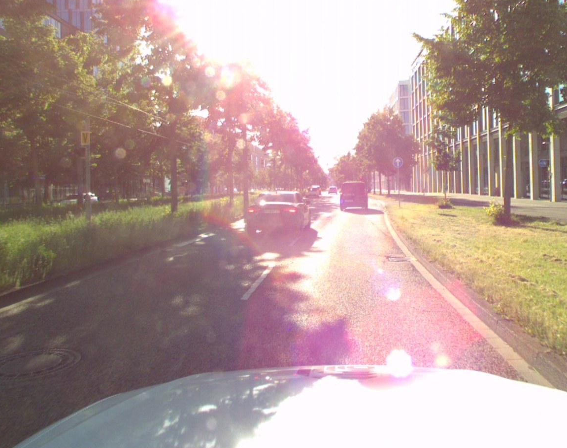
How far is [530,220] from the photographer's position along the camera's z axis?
16453 millimetres

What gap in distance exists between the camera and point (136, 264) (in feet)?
32.5

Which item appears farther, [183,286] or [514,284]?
[183,286]

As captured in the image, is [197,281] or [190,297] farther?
[197,281]

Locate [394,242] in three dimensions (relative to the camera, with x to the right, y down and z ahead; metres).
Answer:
(3.06, 0.50, 12.79)

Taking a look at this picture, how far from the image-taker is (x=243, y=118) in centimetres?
2692

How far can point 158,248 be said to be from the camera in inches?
477

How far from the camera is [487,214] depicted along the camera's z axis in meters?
19.8

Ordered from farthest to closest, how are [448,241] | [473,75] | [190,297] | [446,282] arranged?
[473,75] > [448,241] > [446,282] > [190,297]

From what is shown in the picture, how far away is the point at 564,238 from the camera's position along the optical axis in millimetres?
11489

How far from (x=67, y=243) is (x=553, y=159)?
121ft

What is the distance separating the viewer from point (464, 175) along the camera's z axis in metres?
61.4

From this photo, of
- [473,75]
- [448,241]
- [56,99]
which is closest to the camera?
[448,241]

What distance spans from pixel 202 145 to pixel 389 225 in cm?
4454

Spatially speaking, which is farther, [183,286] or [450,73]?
[450,73]

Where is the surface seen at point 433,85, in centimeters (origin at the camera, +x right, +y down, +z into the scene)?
(593, -537, 1793)

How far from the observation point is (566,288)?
5.65 meters

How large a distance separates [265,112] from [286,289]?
22068 mm

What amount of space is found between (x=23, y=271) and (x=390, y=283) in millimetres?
5508

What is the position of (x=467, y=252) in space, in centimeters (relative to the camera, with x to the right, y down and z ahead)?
(355, 53, 890)

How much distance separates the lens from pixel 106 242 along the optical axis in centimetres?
1032

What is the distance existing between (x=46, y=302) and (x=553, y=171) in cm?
3783

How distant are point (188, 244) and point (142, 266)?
325 centimetres
